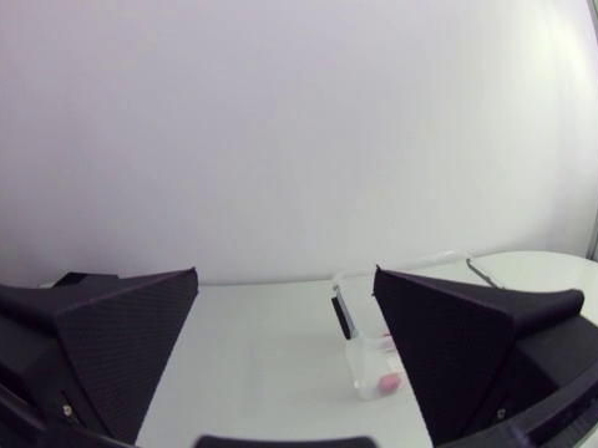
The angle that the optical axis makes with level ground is 21 deg.
